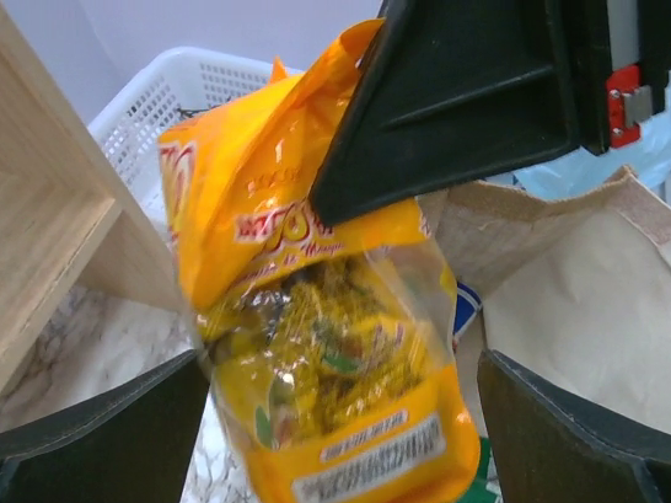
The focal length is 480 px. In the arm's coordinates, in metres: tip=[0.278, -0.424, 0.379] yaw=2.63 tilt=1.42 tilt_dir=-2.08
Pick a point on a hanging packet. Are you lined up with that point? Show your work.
Hanging packet: at (334, 406)
Spot straight below the gripper: (343, 372)
Error right in the picture ≈ -0.003 m
Error up in the picture ≈ -0.010 m
Picture right, in the arm's axes = (cos(yaw), sin(yaw)) = (cos(2.63), sin(2.63)) = (-0.872, 0.490)
Picture up, in the arm's axes = (-sin(yaw), cos(yaw)) = (-0.490, -0.872)
Move = error right × picture right + error up × picture up = -0.003 × (-0.872, 0.490) + (-0.010) × (-0.490, -0.872) = (0.008, 0.007) m
Goal = tip + move = (0.278, -0.424) + (0.008, 0.007) = (0.286, -0.417) m
Distance to move = √(0.008² + 0.007²) = 0.011 m
Lined up (within 0.02 m)? 0.011 < 0.02, so yes
